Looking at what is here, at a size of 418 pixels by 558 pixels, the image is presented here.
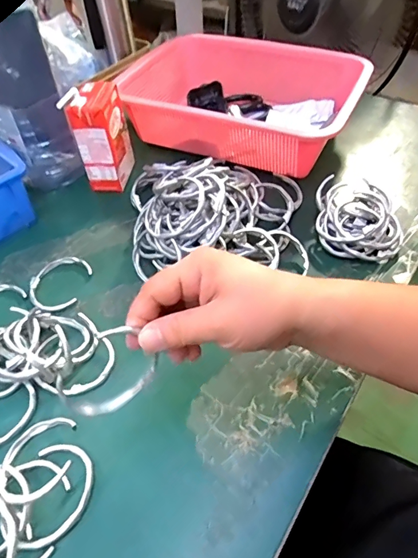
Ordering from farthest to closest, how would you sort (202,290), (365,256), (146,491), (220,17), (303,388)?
1. (220,17)
2. (365,256)
3. (303,388)
4. (146,491)
5. (202,290)

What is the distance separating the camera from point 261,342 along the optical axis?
0.823 feet

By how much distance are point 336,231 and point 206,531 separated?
0.294 metres

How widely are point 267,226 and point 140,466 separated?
0.272m

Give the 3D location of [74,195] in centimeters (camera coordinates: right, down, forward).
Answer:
(-16.6, -10.3, 51.6)

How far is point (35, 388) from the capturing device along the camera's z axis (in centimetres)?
34.0

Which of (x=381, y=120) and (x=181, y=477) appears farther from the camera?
(x=381, y=120)

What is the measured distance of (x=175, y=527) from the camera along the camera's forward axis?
0.282m

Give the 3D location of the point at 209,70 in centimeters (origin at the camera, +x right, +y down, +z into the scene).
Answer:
(0.0, -31.6, 63.5)

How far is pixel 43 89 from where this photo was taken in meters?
0.486

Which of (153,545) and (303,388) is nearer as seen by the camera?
(153,545)

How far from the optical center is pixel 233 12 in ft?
5.226

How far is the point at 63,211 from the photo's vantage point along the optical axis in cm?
49.9

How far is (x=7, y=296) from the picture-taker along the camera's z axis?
1.348 ft

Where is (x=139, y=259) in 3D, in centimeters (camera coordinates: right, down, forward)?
(-7.1, -2.0, 42.8)

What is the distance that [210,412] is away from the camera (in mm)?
327

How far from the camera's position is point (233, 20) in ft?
5.272

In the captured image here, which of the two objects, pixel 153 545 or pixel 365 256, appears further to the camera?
pixel 365 256

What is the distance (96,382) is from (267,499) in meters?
0.158

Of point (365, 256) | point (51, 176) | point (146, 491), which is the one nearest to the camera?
point (146, 491)

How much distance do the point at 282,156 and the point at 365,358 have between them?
29.1cm

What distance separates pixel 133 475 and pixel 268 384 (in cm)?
12.3

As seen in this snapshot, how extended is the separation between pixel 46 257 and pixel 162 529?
0.290 metres
